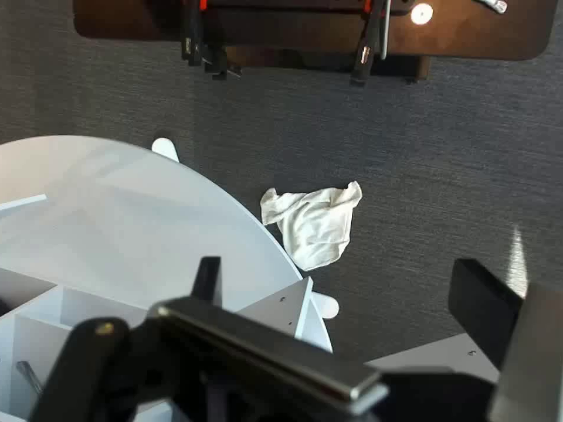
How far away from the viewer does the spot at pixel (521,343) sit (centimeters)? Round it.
10 centimeters
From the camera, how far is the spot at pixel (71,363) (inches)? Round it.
4 inches
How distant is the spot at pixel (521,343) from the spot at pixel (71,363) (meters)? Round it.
0.10 meters
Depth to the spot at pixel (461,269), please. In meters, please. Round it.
0.16 meters
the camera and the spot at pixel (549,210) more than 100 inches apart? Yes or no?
No
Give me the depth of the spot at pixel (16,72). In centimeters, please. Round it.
149 centimeters
